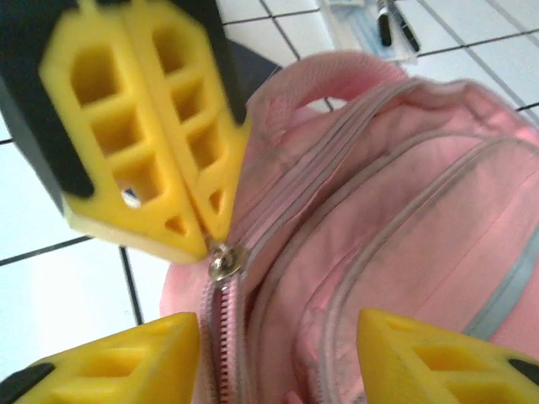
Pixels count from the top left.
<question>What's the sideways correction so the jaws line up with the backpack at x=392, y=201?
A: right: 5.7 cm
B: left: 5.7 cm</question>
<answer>A</answer>
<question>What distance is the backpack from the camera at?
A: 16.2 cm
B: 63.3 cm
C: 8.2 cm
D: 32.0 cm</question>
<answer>A</answer>
